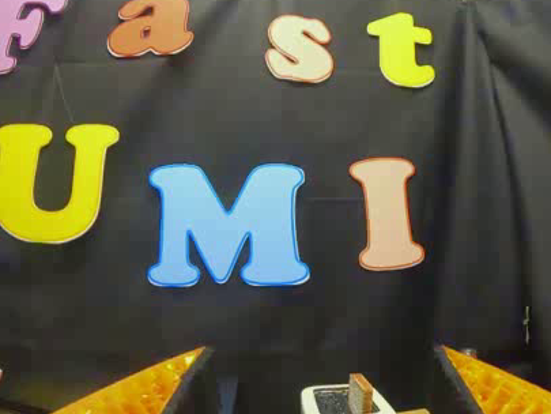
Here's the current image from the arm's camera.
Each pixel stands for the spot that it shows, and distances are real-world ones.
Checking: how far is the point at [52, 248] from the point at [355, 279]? ~67.5cm
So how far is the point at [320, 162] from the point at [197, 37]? ~49.0cm
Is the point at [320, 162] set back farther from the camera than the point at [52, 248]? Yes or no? Yes
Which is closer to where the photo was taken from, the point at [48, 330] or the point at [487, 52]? The point at [48, 330]
